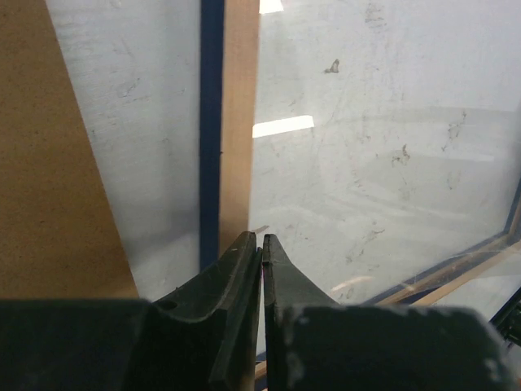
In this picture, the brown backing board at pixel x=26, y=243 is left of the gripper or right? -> Left
